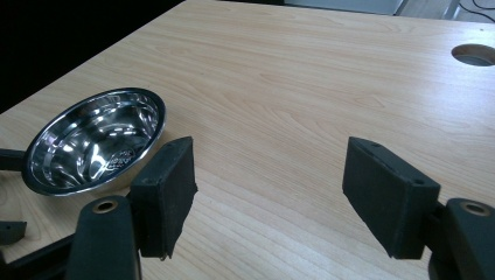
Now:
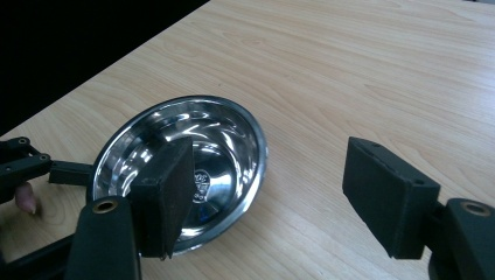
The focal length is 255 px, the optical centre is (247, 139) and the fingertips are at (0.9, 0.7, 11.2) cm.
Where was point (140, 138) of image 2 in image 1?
[73, 125]
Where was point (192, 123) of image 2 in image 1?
[118, 112]
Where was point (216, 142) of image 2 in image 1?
[135, 125]
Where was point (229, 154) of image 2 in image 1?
[147, 134]
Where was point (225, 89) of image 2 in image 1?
[153, 88]
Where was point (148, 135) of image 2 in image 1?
[81, 123]
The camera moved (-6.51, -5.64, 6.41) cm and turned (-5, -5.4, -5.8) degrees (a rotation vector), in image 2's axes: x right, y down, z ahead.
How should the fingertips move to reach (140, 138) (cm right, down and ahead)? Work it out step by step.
Match in image 1: (73, 125)
Lens distortion: small
Corrected for the turn = (73, 125) rotated by (5, 5.4, 5.8) degrees = (108, 88)
Parallax in y = 88 - 138 = -50 px
Pixels from centre = 88 - 139 = -51 px
Depth = (focal length * move down - pixels from centre * move ahead) / parallax = (255 * (-5.64) - (-51) * 6.41) / (-50) = (-1438.2 - (-326.91)) / (-50) = -1111.29 / (-50) = 22.2 cm
Right of the camera = (x - centre x) * depth / focal length = (140 - 247) * 22.2 / 255 = -9.3 cm
Down from the camera = (y - centre y) * depth / focal length = (138 - 139) * 22.2 / 255 = -0.1 cm
Offset = (right, down, depth) - fingertips = (-9.3, -0.1, 22.2) - (0.9, 0.7, 11.2) = (-10.2, -0.8, 11.0) cm
Between the fingers? no
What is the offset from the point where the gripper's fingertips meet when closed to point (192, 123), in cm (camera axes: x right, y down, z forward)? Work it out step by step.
Match in image 1: (118, 112)
Lens distortion: small
Corrected for the turn = (118, 112) rotated by (5, 5.4, 5.8) degrees = (150, 79)
Parallax in y = 79 - 123 = -44 px
Pixels from centre = 79 - 139 = -60 px
Depth = (focal length * move down - pixels from centre * move ahead) / parallax = (255 * (-5.64) - (-60) * 6.41) / (-44) = (-1438.2 - (-384.6)) / (-44) = -1053.6 / (-44) = 23.9 cm
Right of the camera = (x - centre x) * depth / focal length = (192 - 247) * 23.9 / 255 = -5.2 cm
Down from the camera = (y - centre y) * depth / focal length = (123 - 139) * 23.9 / 255 = -1.5 cm
Offset = (right, down, depth) - fingertips = (-5.2, -1.5, 23.9) - (0.9, 0.7, 11.2) = (-6.1, -2.2, 12.7) cm
Between the fingers? no
